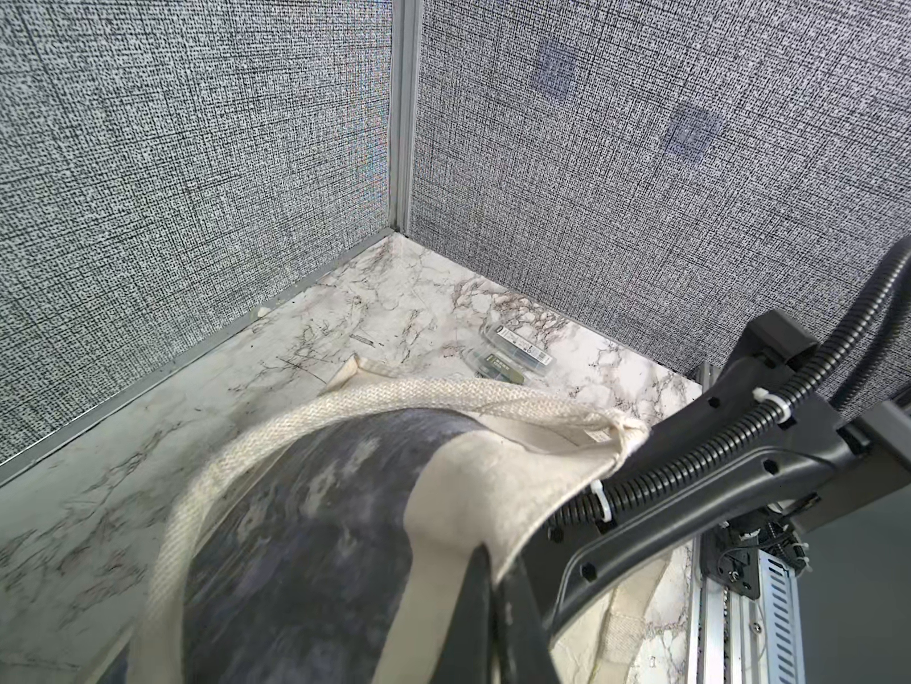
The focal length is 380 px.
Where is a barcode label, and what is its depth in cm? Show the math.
Location: (505, 333)
Edge pixels: (498, 328), (550, 363)
Apparent span = sqrt((550 - 498)^2 + (363 - 328)^2) = 63 px
True span ≈ 10.8 cm
Distance from the camera = focal length * true span / apparent span = 380 * 10.8 / 63 = 65.1 cm
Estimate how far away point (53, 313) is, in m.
0.381
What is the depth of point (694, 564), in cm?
47.4
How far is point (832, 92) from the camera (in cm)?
47.4
